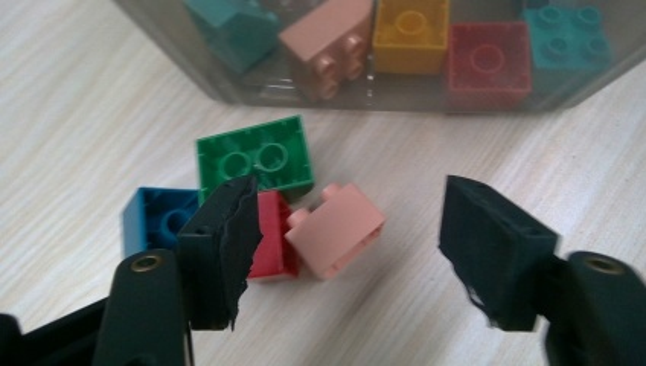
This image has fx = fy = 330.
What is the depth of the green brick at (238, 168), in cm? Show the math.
Actual size ~ 4.7 cm
Edges: (200, 176), (307, 155)
Apparent size = sqrt((307 - 200)**2 + (176 - 155)**2) = 109 px
Distance = focal length * actual size / apparent size = 330 * 4.7 / 109 = 14.2 cm
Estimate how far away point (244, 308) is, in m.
0.14
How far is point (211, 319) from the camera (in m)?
0.07
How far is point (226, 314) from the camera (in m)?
0.07
